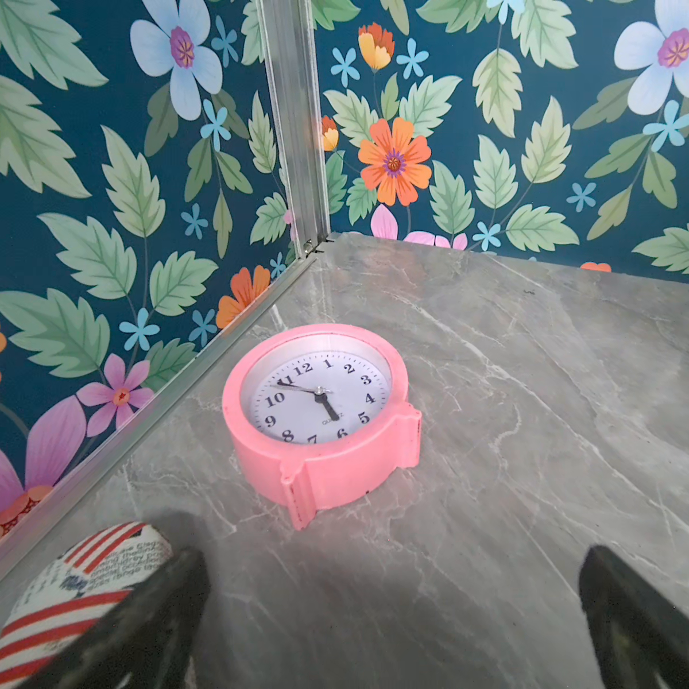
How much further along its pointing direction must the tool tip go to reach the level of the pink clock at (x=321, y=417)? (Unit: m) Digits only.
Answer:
0.111
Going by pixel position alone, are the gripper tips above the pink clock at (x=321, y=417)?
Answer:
no
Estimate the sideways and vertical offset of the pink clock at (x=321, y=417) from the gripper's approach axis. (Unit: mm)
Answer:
44 to the left / 41 down
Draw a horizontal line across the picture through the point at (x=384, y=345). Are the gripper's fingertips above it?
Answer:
no
